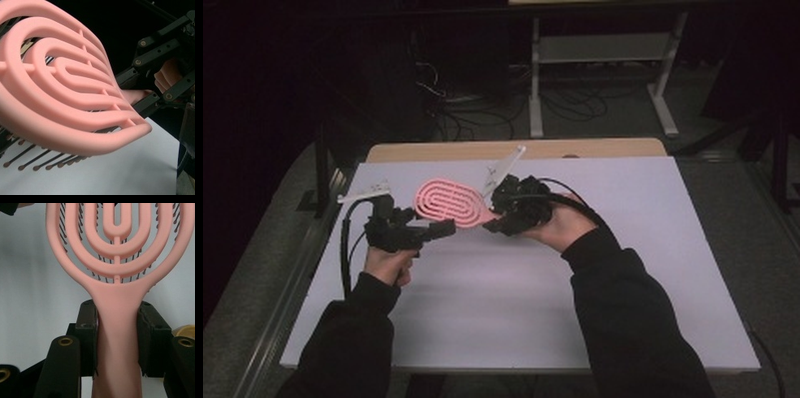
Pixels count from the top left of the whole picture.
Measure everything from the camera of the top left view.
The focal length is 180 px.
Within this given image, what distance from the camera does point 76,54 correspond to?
93 mm

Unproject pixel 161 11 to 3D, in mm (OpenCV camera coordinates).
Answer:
(403, -548, 1167)

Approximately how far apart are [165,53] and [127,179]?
0.245 metres

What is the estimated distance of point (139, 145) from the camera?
43.8cm

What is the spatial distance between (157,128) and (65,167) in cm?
38.2

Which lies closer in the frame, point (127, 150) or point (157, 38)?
point (157, 38)

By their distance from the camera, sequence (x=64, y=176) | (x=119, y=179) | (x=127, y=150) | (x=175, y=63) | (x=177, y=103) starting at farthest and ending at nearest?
(x=127, y=150) → (x=119, y=179) → (x=64, y=176) → (x=175, y=63) → (x=177, y=103)

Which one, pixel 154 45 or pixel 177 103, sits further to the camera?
pixel 154 45

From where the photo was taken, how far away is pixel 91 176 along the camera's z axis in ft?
0.940

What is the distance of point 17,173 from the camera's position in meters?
0.221

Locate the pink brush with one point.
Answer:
(41, 85)

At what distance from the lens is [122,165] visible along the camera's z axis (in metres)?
0.351

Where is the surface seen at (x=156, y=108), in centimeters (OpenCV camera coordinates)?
(5.1, 1.0, 16.1)

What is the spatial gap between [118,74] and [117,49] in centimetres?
121.1

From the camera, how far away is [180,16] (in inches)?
46.27

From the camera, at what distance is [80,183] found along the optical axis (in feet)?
0.868

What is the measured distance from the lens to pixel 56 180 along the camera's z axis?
0.810ft

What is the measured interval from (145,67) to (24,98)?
0.469ft
